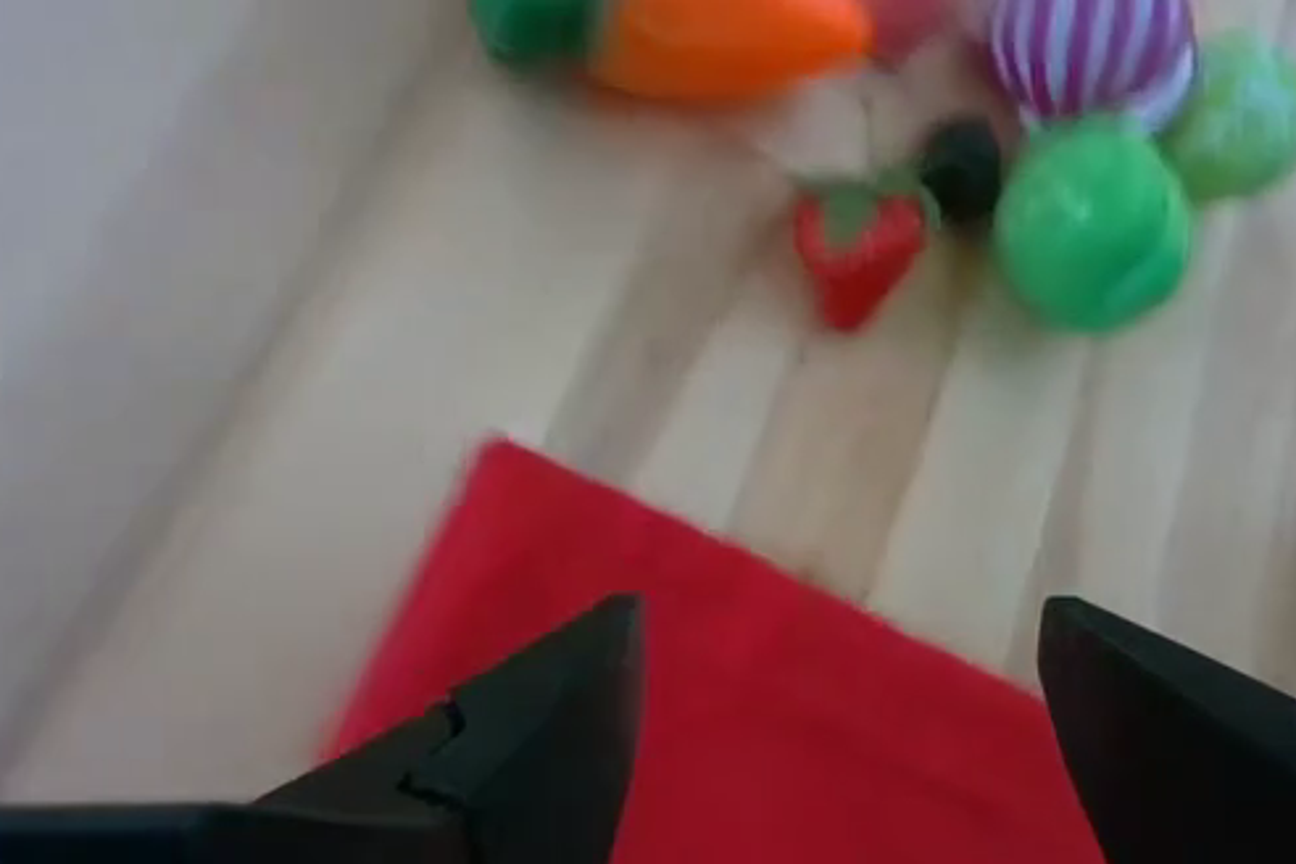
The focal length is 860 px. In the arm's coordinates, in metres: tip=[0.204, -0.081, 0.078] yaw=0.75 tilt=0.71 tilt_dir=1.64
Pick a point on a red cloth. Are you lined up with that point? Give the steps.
Red cloth: at (852, 817)
Spot straight below the gripper: (596, 635)
Gap right in the image ≈ 0.063 m
Gap up in the image ≈ -0.045 m
Image right, in the arm's axes = (cos(yaw), sin(yaw)) = (cos(0.75), sin(0.75)) = (0.732, 0.682)
Image up, in the arm's axes = (-sin(yaw), cos(yaw)) = (-0.682, 0.732)
Move = gap right × image right + gap up × image up = 0.063 × (0.732, 0.682) + (-0.045) × (-0.682, 0.732) = (0.077, 0.010) m
Target = tip + move = (0.204, -0.081) + (0.077, 0.010) = (0.281, -0.071) m
Length of the move = √(0.077² + 0.010²) = 0.078 m
Lined up (within 0.02 m)? 0.078 ≥ 0.02, so no
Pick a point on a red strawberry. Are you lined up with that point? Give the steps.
Red strawberry: at (862, 219)
Spot straight below the gripper: (596, 635)
Gap right in the image ≈ 0.063 m
Gap up in the image ≈ 0.111 m
Image right, in the arm's axes = (cos(yaw), sin(yaw)) = (cos(0.75), sin(0.75)) = (0.732, 0.682)
Image up, in the arm's axes = (-sin(yaw), cos(yaw)) = (-0.682, 0.732)
Move = gap right × image right + gap up × image up = 0.063 × (0.732, 0.682) + 0.111 × (-0.682, 0.732) = (-0.030, 0.124) m
Target = tip + move = (0.204, -0.081) + (-0.030, 0.124) = (0.174, 0.043) m
Length of the move = √((-0.030)² + 0.124²) = 0.128 m
Lined up (within 0.02 m)? 0.128 ≥ 0.02, so no
